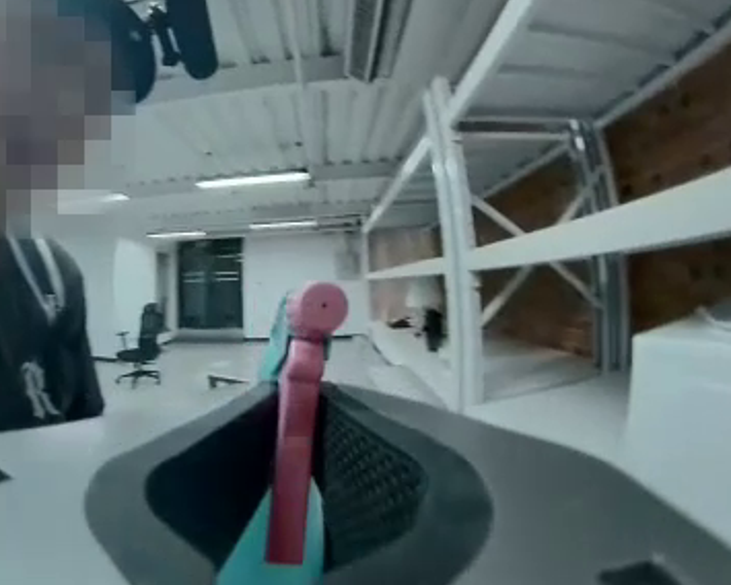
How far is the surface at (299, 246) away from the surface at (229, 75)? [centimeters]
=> It's about 423.5 centimeters.
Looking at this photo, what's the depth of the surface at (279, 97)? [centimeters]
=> The surface at (279, 97) sits about 214.8 centimeters away.
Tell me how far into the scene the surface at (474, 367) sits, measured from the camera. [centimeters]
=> The depth is 89.8 centimeters.
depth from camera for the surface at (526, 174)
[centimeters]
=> I'd say 140.7 centimeters.
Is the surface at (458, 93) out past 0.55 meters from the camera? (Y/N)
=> Y
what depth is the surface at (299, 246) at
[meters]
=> It's roughly 5.820 meters from the lens.
